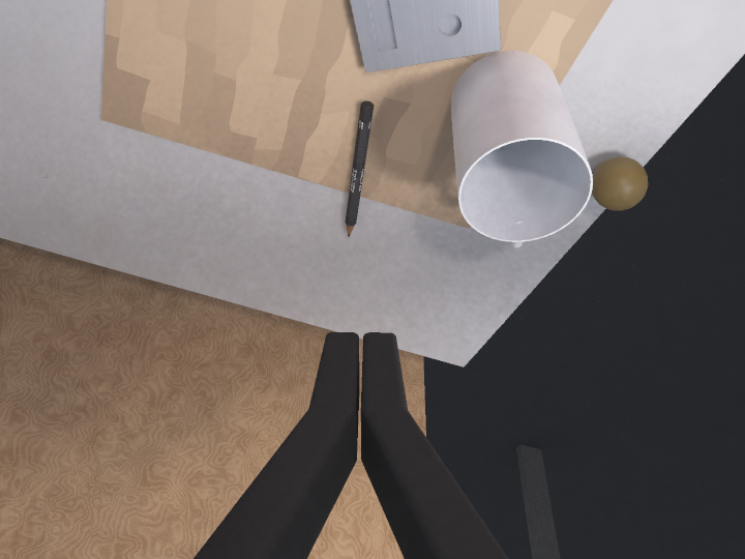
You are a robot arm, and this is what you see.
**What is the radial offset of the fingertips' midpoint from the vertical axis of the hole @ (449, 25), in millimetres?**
87

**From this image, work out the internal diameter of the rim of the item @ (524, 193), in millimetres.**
83

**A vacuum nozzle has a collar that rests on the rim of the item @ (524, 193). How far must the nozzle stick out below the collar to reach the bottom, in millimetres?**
106

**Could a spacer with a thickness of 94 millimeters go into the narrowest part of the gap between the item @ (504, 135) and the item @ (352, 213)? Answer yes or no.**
No

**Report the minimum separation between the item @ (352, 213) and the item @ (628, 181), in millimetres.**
187

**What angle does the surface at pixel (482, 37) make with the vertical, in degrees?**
90

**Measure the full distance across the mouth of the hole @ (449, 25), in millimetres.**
16

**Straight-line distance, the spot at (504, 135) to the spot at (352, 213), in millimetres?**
203

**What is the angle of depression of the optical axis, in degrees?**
44

